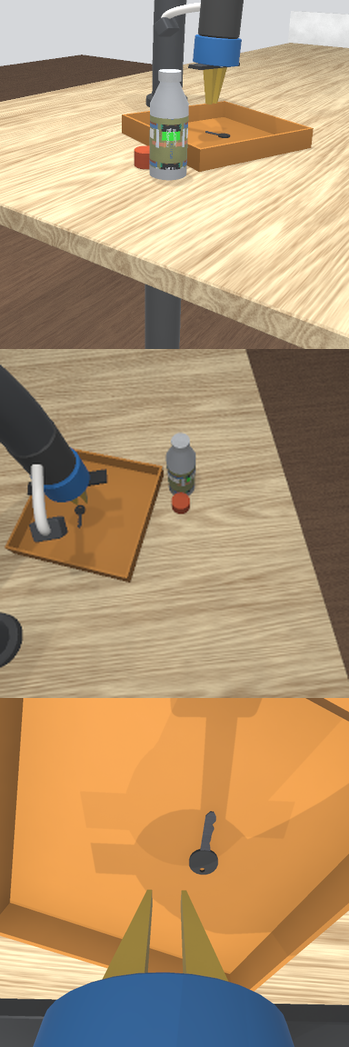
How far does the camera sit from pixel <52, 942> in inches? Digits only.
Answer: 8.8
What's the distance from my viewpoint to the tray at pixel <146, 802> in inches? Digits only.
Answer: 6.8
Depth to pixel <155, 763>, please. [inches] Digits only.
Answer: 6.2
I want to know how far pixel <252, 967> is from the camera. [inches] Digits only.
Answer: 9.6
